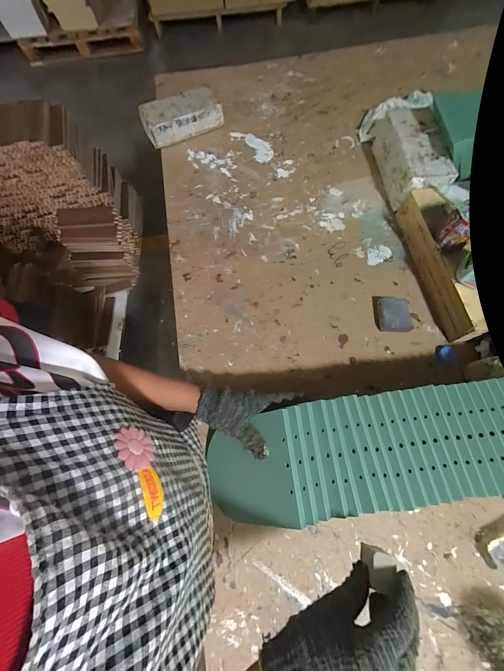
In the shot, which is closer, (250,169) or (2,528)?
(2,528)

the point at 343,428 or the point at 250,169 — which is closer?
the point at 343,428

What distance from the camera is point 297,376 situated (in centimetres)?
53.9

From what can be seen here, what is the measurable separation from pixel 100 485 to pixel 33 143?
4.771 feet

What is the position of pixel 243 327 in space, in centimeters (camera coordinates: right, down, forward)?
(-1.8, -1.7, 57.0)

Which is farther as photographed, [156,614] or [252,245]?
[252,245]

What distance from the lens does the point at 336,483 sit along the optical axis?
1.166 ft

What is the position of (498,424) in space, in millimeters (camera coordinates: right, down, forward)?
(352, 127, 391)

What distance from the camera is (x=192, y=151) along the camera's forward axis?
0.743 meters

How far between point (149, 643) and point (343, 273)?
62.0 centimetres

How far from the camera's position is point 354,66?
788mm

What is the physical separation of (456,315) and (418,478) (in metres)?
0.341

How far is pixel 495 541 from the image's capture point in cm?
44.8

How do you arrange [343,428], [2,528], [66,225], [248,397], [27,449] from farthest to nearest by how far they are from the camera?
[66,225]
[248,397]
[343,428]
[27,449]
[2,528]

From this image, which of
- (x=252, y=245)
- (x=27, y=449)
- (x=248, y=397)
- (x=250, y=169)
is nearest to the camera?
(x=27, y=449)

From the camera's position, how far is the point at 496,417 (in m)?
0.395

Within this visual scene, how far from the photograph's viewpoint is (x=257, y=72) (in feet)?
2.656

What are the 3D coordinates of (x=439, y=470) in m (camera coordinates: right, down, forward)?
(0.251, 0.180, 0.366)

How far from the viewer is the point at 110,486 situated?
0.657 ft

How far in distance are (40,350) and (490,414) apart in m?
0.564

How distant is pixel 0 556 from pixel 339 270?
2.097ft

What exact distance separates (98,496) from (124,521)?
0.095 feet

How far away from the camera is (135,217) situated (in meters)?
1.416
